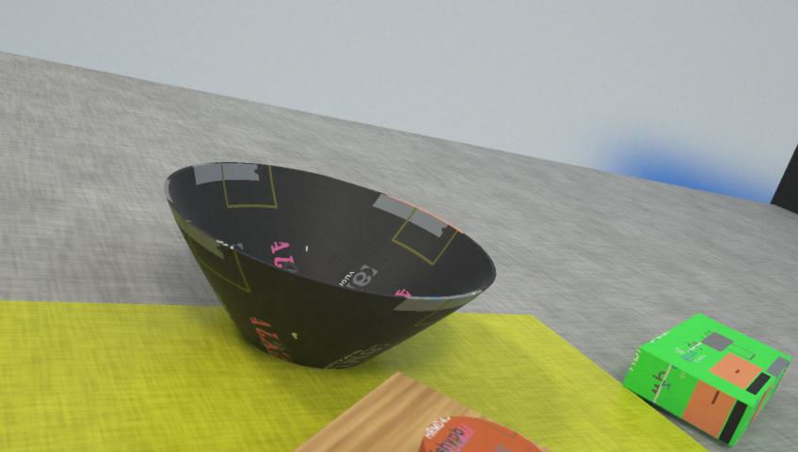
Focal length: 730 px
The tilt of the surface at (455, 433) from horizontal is 0 degrees.
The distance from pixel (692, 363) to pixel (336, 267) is 8 in.
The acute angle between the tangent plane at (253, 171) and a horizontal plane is 60 degrees.
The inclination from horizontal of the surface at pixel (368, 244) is 53 degrees.
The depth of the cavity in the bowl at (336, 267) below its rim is 2 in.
